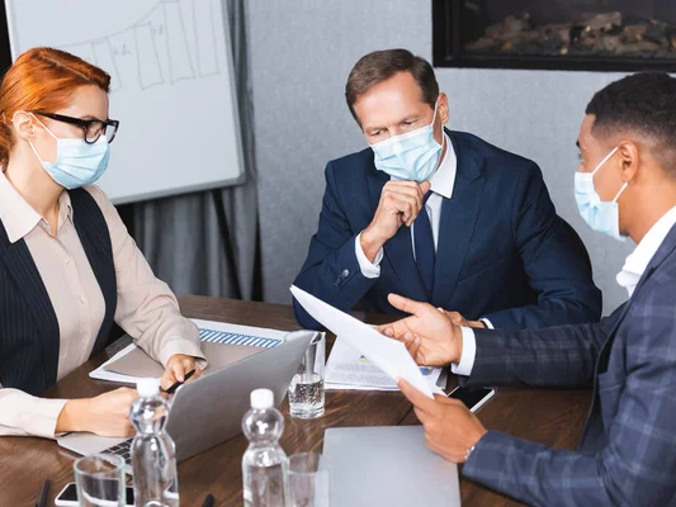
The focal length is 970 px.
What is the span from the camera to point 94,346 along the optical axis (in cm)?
193

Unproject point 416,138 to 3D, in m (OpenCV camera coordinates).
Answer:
(0.17, -0.25, 2.13)

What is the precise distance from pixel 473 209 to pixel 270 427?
108 cm

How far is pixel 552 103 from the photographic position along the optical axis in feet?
10.8

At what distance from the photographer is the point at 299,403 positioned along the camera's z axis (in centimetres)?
163

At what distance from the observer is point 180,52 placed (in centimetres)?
327

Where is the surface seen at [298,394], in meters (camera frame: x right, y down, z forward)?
(-0.07, 0.24, 1.63)

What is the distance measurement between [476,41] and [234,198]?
1064mm

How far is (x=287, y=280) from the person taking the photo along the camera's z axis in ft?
12.6

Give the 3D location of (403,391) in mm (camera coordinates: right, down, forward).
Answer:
(102, 213, 1502)

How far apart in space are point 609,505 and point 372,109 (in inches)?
43.3

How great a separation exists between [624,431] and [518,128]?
7.13 ft

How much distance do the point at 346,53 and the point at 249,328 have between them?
5.85ft

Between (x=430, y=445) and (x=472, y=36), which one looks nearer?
(x=430, y=445)

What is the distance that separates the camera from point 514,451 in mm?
1385

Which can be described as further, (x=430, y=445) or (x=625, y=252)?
(x=625, y=252)

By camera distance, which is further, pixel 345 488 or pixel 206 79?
pixel 206 79

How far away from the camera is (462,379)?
1.72m

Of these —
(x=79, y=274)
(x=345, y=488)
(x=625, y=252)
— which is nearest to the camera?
(x=345, y=488)

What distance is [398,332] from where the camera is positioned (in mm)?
1772

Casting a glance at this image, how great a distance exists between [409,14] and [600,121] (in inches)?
82.3

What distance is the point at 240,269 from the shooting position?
3753 millimetres

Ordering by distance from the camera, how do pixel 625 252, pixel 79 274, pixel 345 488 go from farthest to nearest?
pixel 625 252
pixel 79 274
pixel 345 488
